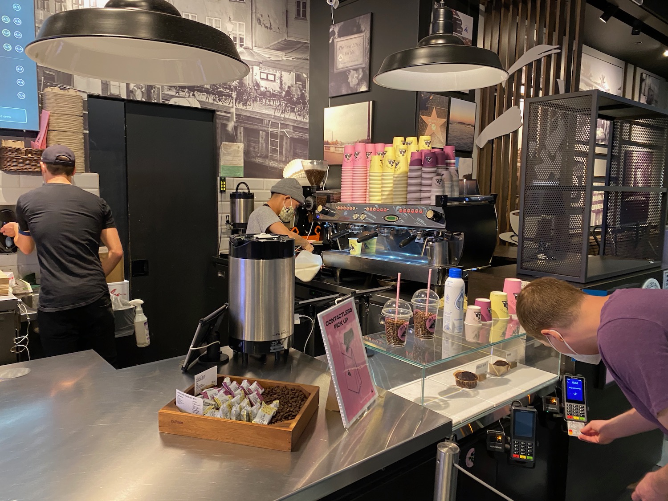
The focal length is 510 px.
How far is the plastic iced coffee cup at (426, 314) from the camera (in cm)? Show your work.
Edge pixels: (425, 289), (425, 339)
Real span ~ 18.4 cm
Apparent span = 339 - 289 = 50 px
Depth = focal length * real span / apparent span = 510 * 18.4 / 50 = 187.7 cm
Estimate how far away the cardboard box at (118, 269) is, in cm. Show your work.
Edge pixels: (105, 246), (115, 282)
Real span ~ 28.0 cm
Apparent span = sqrt((115 - 105)**2 + (282 - 246)**2) = 37 px
Depth = focal length * real span / apparent span = 510 * 28.0 / 37 = 385.9 cm
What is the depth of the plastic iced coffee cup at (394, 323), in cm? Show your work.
Edge pixels: (400, 299), (389, 344)
Real span ~ 16.4 cm
Apparent span = sqrt((400 - 389)**2 + (344 - 299)**2) = 46 px
Depth = focal length * real span / apparent span = 510 * 16.4 / 46 = 181.8 cm
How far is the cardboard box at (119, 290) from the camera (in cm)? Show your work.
Edge pixels: (108, 290), (129, 290)
Real span ~ 15.1 cm
Apparent span = 129 - 108 = 21 px
Depth = focal length * real span / apparent span = 510 * 15.1 / 21 = 366.7 cm
